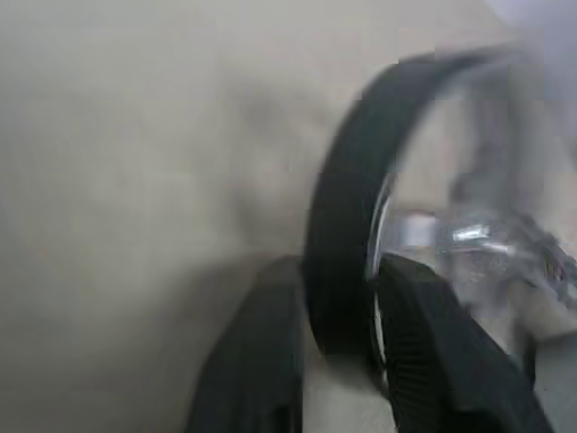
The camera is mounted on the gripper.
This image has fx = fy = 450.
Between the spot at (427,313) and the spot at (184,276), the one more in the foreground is the spot at (427,313).
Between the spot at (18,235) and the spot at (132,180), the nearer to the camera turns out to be the spot at (18,235).
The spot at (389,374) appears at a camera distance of 7.9 cm.
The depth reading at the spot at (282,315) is 7.1 cm.
